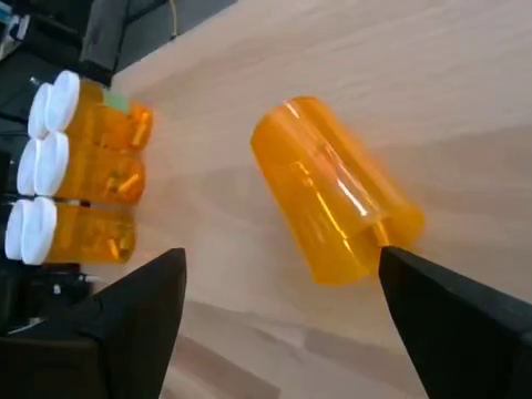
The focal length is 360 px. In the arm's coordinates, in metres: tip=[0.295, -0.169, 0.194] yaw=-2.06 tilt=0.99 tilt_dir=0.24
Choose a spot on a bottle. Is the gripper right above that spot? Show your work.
Bottle: at (336, 221)
Going straight down, the gripper lands at: (336, 268)
Gap right in the picture ≈ 0.005 m
Gap up in the picture ≈ 0.015 m
Picture right, in the arm's axes = (cos(yaw), sin(yaw)) = (cos(-2.06), sin(-2.06)) = (-0.470, -0.883)
Picture up, in the arm's axes = (-sin(yaw), cos(yaw)) = (0.883, -0.470)
Move = gap right × picture right + gap up × picture up = 0.005 × (-0.470, -0.883) + 0.015 × (0.883, -0.470) = (0.011, -0.011) m
Target = tip + move = (0.295, -0.169) + (0.011, -0.011) = (0.306, -0.180) m
Length of the move = √(0.011² + (-0.011)²) = 0.016 m
Lined up (within 0.02 m)? 0.016 < 0.02, so yes
